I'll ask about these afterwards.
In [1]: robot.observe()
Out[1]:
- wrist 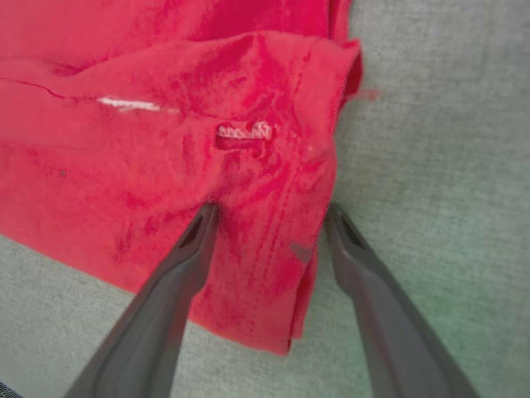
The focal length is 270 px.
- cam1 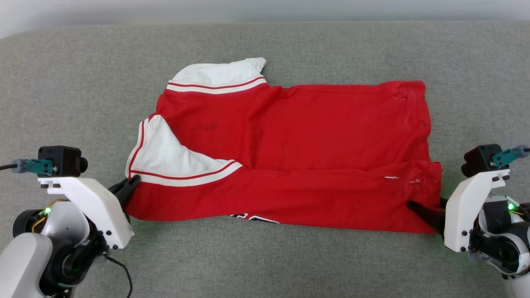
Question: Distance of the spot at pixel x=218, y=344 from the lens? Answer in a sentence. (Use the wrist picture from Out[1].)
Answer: Relative to the camera, the spot at pixel x=218, y=344 sits at a depth of 11.6 centimeters.

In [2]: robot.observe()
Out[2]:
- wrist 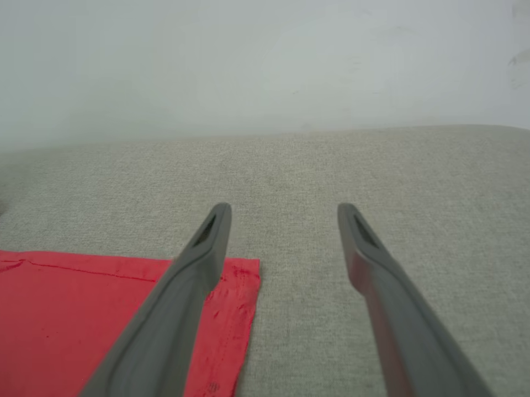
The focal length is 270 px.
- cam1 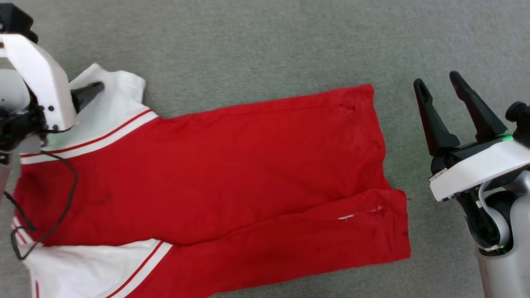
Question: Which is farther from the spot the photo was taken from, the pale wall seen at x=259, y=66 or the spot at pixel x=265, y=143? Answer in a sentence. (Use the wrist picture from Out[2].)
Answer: Comparing how far the pale wall seen at x=259, y=66 and the spot at pixel x=265, y=143 are from the camera, the farther is the pale wall seen at x=259, y=66.

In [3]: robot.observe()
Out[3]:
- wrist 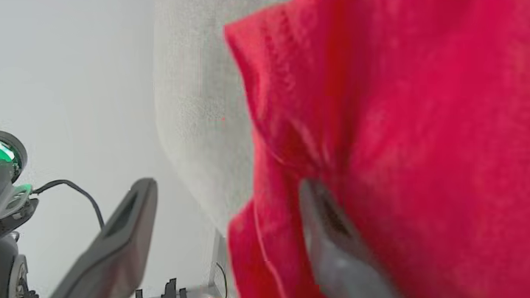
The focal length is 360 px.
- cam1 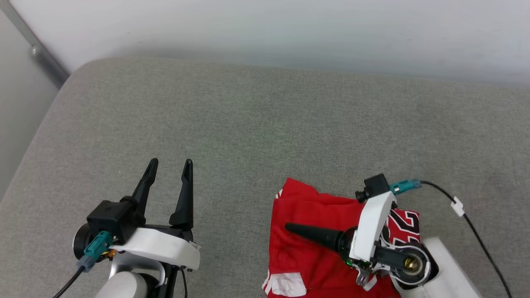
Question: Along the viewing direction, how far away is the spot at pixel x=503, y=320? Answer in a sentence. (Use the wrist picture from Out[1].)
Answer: From the lens, the spot at pixel x=503, y=320 is about 8.4 centimeters away.

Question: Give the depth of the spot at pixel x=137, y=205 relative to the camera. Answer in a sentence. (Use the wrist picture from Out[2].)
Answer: The spot at pixel x=137, y=205 lies at roughly 26.9 centimeters from the camera.

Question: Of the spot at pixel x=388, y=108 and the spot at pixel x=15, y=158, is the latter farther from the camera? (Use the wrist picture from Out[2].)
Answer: Nope

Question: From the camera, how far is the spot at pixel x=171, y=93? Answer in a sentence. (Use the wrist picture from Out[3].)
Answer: The depth of the spot at pixel x=171, y=93 is 35.2 centimeters.

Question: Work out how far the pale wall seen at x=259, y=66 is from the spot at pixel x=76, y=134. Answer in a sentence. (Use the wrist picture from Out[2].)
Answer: The direct distance between the pale wall seen at x=259, y=66 and the spot at pixel x=76, y=134 works out to 42.6 centimeters.

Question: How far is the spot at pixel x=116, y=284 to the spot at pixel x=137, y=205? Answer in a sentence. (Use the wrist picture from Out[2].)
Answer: Going straight from the spot at pixel x=116, y=284 to the spot at pixel x=137, y=205 covers 8.6 centimeters.

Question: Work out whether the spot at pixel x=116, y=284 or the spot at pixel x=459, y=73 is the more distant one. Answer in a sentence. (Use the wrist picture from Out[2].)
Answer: For the spot at pixel x=116, y=284 versus the spot at pixel x=459, y=73, the deeper object is the spot at pixel x=459, y=73.

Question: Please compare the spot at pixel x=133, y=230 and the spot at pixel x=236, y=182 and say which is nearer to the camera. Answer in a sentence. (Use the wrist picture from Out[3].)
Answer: For the spot at pixel x=133, y=230 versus the spot at pixel x=236, y=182, closer to the camera is the spot at pixel x=133, y=230.

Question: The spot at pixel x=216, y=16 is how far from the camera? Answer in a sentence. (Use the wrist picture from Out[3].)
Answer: The spot at pixel x=216, y=16 appears at a camera distance of 24.7 centimeters.

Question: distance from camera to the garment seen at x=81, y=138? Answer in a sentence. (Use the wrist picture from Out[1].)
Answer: The camera sees the garment seen at x=81, y=138 at a depth of 11.5 centimeters.

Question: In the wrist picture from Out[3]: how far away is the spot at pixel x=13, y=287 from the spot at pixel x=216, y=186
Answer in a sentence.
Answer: Between the spot at pixel x=216, y=186 and the spot at pixel x=13, y=287, the distance is 15.1 centimeters.

